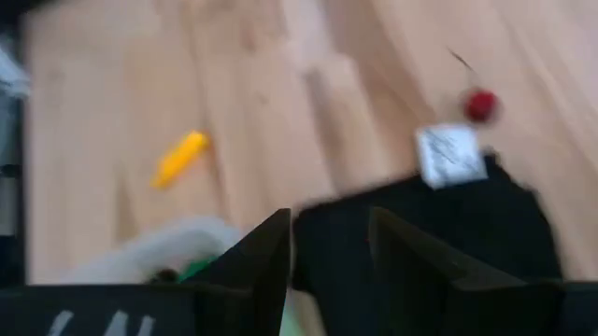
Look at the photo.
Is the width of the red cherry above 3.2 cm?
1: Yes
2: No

2

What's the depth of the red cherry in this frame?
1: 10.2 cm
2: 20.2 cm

2

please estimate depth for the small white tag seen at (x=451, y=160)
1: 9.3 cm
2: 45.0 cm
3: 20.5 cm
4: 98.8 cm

3

